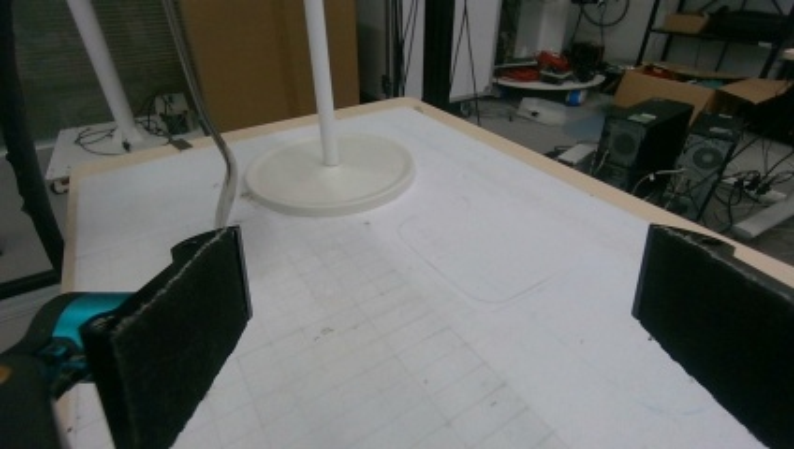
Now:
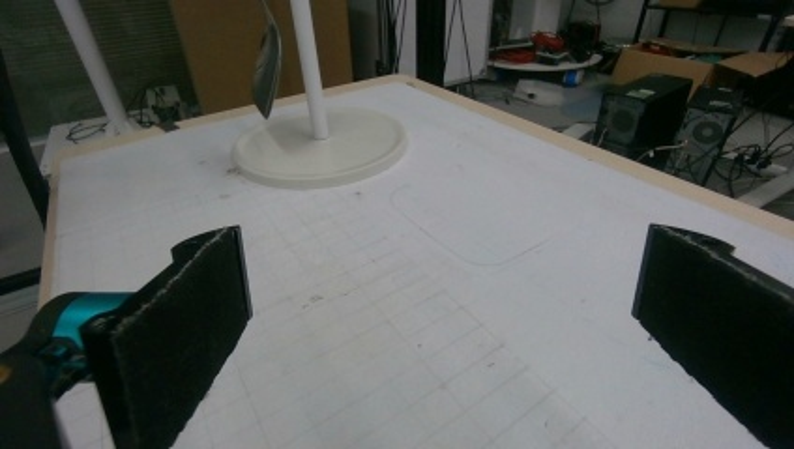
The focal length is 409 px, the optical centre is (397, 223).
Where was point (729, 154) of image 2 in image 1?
[729, 179]
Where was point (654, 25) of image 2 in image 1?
[657, 48]
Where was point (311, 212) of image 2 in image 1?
[322, 241]
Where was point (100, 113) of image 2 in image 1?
[108, 118]
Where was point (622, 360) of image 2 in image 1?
[618, 403]
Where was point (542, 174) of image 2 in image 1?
[545, 209]
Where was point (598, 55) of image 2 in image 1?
[601, 75]
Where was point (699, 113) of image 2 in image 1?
[699, 139]
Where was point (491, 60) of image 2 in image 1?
[496, 78]
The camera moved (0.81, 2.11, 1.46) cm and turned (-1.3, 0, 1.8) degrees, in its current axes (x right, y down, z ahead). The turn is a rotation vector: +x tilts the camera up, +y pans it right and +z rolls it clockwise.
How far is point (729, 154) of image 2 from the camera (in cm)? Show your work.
Match in image 1: (729, 179)
Lens distortion: small
Corrected for the turn = (729, 179) rotated by (1.3, 0, -1.8) degrees = (728, 159)
Disparity in y = 159 − 154 = 5 px, too small to triangulate
Estimated depth ≈ 166.8 cm
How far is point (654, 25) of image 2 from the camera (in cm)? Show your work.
Match in image 1: (657, 48)
Lens distortion: small
Corrected for the turn = (657, 48) rotated by (1.3, 0, -1.8) degrees = (654, 29)
Disparity in y = 29 − 25 = 4 px, too small to triangulate
Estimated depth ≈ 288.2 cm
